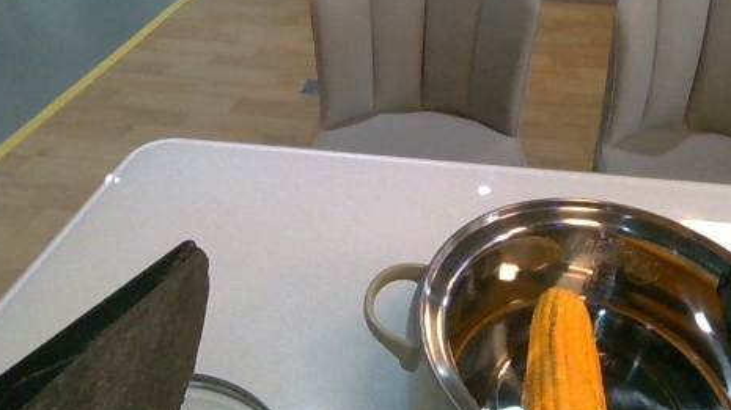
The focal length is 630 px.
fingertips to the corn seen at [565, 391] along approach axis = 0.177m
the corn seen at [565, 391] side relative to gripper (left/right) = right
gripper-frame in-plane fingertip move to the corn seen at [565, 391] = 0.090m right; 0.258m down
